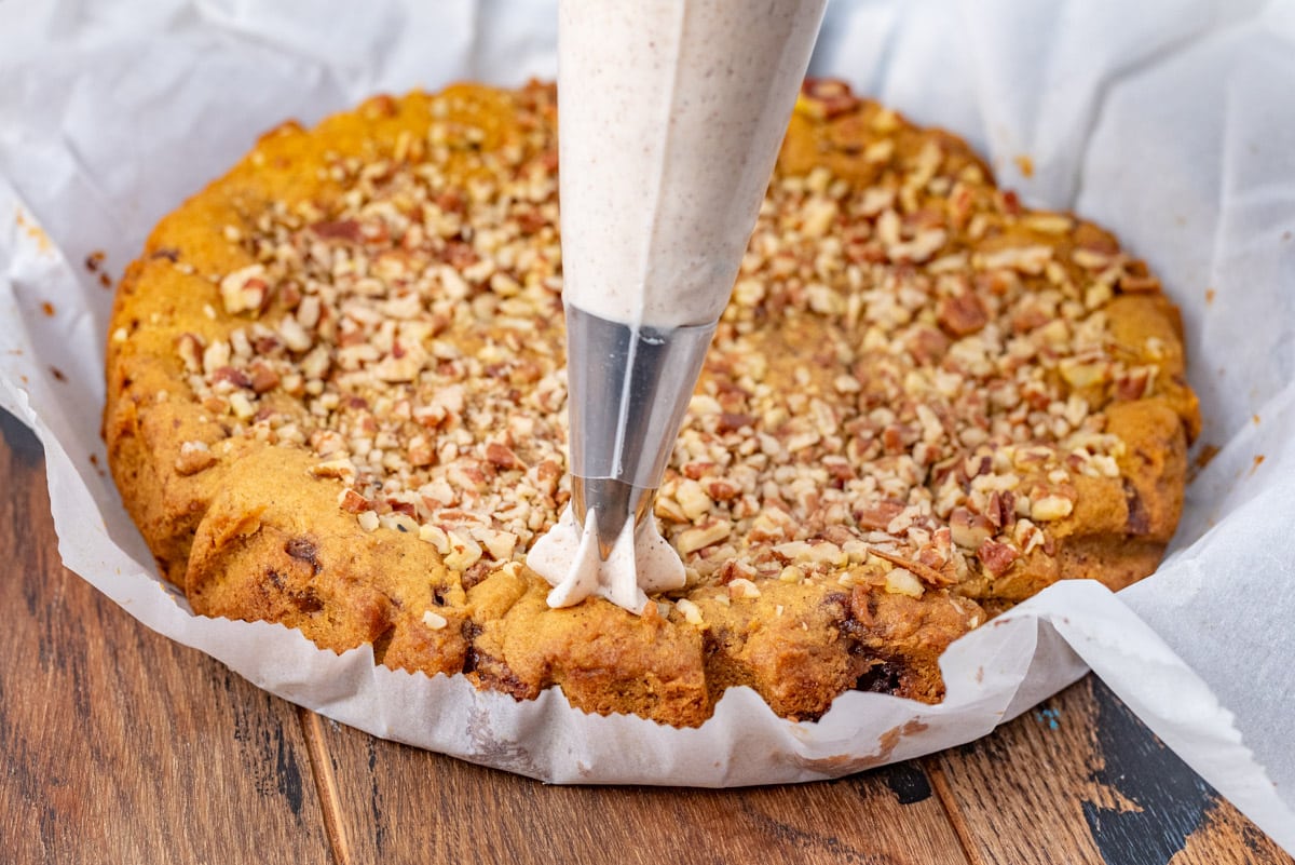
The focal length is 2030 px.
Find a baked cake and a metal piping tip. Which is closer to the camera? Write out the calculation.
Baked cake: pixel (788, 470), depth: about 43.0 cm
Metal piping tip: pixel (610, 507), depth: about 37.7 cm
Comparison: 37.7 < 43.0
Answer: metal piping tip
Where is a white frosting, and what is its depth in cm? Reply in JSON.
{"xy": [611, 573], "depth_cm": 38.5}
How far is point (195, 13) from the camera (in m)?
0.52
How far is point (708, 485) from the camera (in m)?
0.42
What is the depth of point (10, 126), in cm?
48.4
